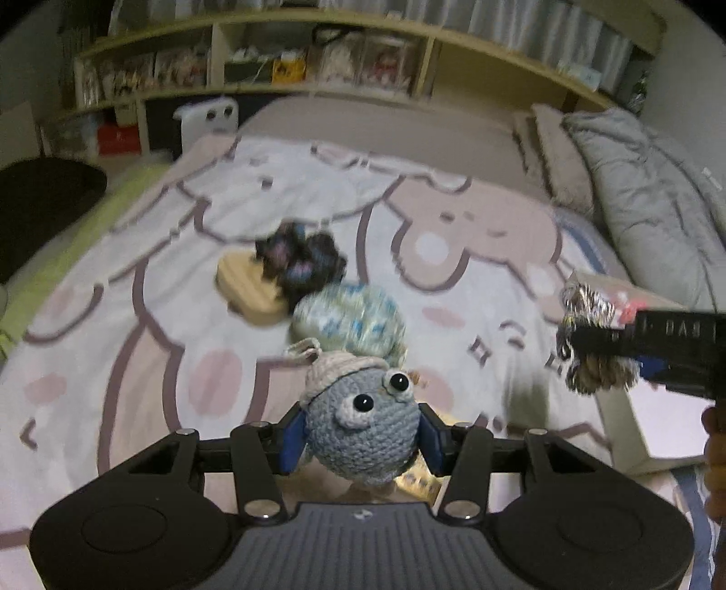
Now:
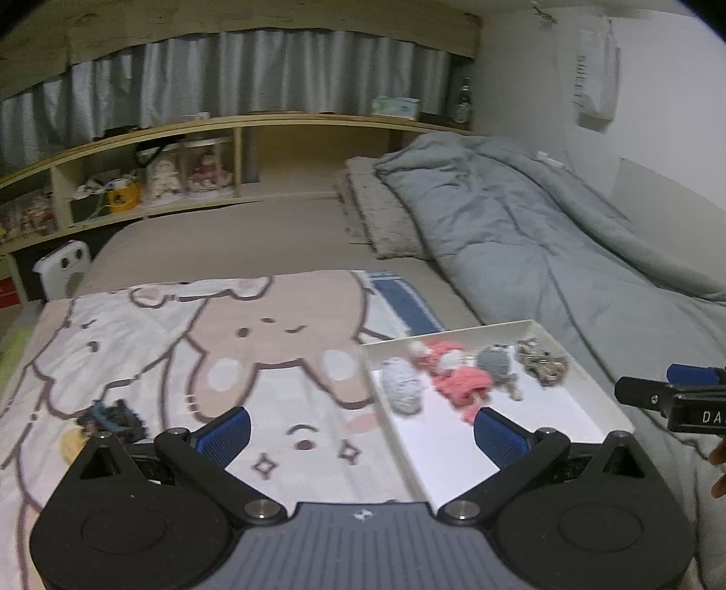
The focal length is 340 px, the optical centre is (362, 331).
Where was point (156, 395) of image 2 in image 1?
[354, 245]
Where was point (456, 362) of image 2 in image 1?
hidden
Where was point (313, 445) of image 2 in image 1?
[523, 346]
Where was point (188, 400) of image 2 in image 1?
[395, 260]
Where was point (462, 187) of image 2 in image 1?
[640, 170]
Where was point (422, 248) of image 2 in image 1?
[594, 210]
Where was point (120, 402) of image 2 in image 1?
[324, 235]
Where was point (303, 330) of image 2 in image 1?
[505, 237]
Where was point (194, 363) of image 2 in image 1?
[398, 227]
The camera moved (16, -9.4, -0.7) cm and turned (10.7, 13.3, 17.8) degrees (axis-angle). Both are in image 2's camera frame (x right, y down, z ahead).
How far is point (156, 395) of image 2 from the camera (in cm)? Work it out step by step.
In image 1: (354, 245)
Lens distortion: too large to triangulate
Depth ≈ 39.6 cm
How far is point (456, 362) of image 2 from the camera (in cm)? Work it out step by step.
In image 1: hidden, so can't triangulate
Depth ≈ 44.7 cm
